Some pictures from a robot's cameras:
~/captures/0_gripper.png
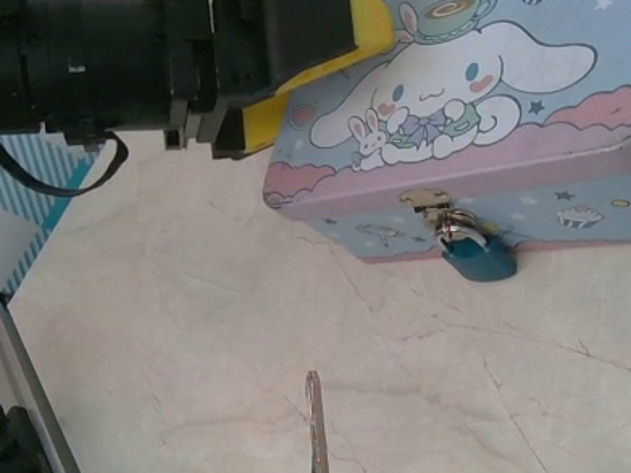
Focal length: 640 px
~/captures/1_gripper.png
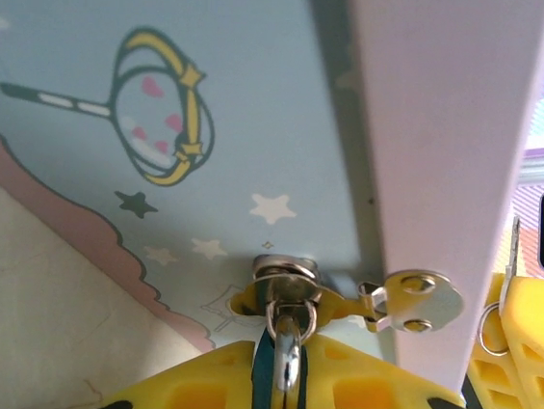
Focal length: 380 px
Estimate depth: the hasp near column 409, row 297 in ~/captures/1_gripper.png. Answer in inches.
Somewhere near 2.9 in.

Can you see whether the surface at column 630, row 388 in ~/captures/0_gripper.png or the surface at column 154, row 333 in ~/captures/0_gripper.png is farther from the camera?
The more distant is the surface at column 154, row 333 in ~/captures/0_gripper.png.

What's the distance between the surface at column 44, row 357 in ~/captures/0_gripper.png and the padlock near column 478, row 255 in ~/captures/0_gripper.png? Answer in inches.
It comes to 16.9 in.

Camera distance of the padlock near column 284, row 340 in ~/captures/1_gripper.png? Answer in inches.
It's about 2.7 in away.

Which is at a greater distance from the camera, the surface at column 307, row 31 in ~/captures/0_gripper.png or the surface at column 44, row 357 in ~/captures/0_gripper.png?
That's the surface at column 44, row 357 in ~/captures/0_gripper.png.

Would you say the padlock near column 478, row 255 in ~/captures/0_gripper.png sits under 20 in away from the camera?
yes

